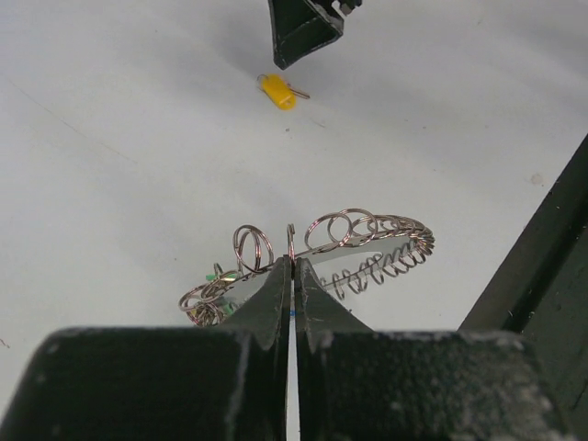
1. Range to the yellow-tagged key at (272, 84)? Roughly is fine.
40 cm
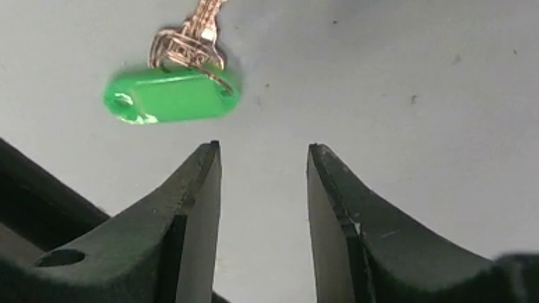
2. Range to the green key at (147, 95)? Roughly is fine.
19 cm
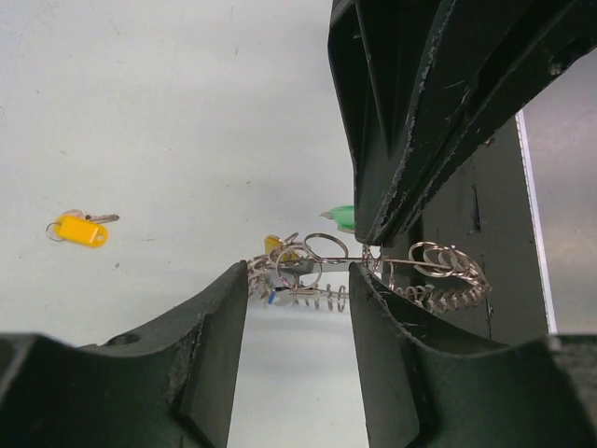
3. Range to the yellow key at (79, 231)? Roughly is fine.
33 cm
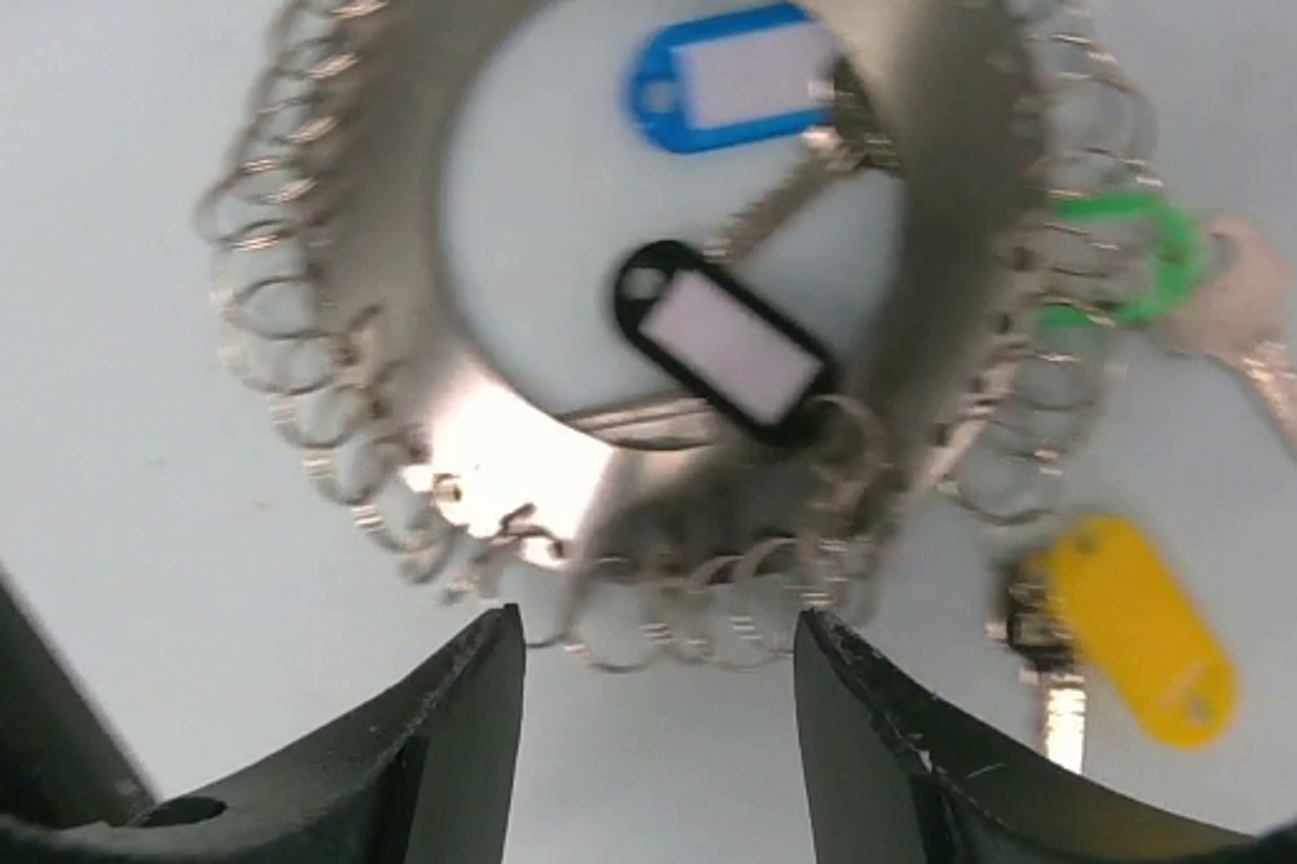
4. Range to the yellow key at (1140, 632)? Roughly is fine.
18 cm
